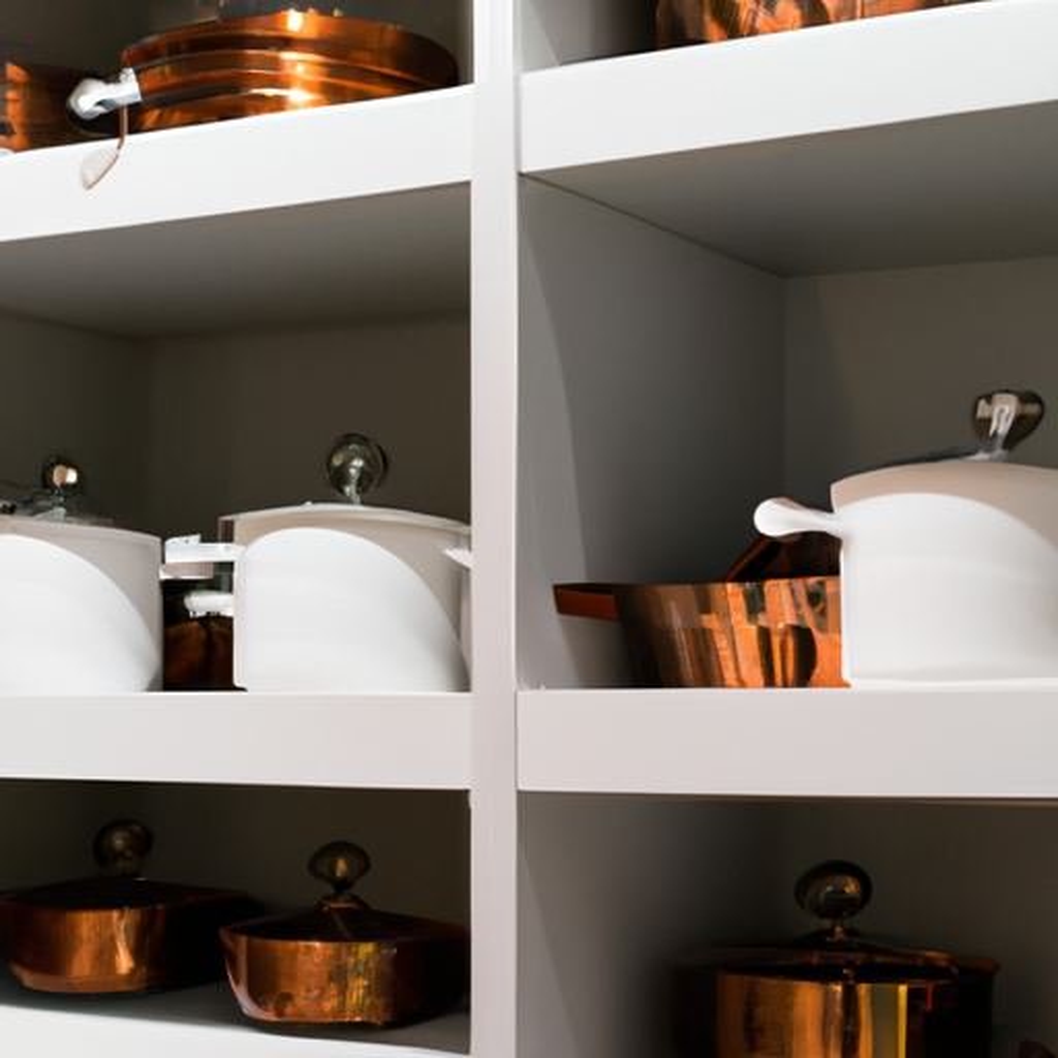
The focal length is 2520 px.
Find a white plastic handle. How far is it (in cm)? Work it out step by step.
Location: (794, 519)
Edge pixels: (753, 515), (844, 525)
Apparent span = √((844 − 753)² + (525 − 515)²) = 92 px
Real span ≈ 6.4 cm
Depth = focal length × real span ÷ apparent span = 2520 × 6.4 ÷ 92 = 175.3 cm
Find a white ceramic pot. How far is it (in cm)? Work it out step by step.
Location: (350, 600)
Edge pixels: (236, 589), (465, 608)
Apparent span = √((465 − 236)² + (608 − 589)²) = 230 px
Real span ≈ 17.5 cm
Depth = focal length × real span ÷ apparent span = 2520 × 17.5 ÷ 230 = 191.7 cm
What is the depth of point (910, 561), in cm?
172.2
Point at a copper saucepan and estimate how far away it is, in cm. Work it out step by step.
Location: (265, 71)
Edge pixels: (71, 96), (447, 54)
Apparent span = √((447 − 71)² + (96 − 54)²) = 378 px
Real span ≈ 29.9 cm
Depth = focal length × real span ÷ apparent span = 2520 × 29.9 ÷ 378 = 199.3 cm
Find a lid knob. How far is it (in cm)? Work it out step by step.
Location: (833, 891)
Edge pixels: (794, 893), (870, 891)
Apparent span = √((870 − 794)² + (893 − 891)²) = 76 px
Real span ≈ 6.0 cm
Depth = focal length × real span ÷ apparent span = 2520 × 6.0 ÷ 76 = 198.9 cm
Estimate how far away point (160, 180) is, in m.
1.966
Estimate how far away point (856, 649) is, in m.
1.750
